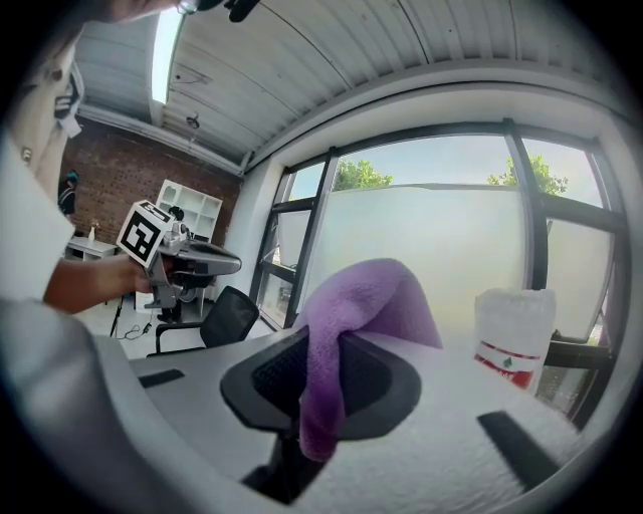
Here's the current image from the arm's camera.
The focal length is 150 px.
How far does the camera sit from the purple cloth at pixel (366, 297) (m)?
Approximately 0.09 meters
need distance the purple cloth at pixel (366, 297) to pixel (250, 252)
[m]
Approximately 2.18 meters
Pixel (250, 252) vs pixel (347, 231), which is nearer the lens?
Pixel (347, 231)
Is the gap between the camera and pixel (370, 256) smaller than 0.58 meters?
No
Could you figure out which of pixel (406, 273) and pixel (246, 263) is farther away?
Pixel (246, 263)
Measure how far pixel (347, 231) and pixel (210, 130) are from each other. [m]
Approximately 2.77 meters
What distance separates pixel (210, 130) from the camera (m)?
Approximately 1.71 meters
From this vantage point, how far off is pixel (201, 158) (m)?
Approximately 2.01 meters
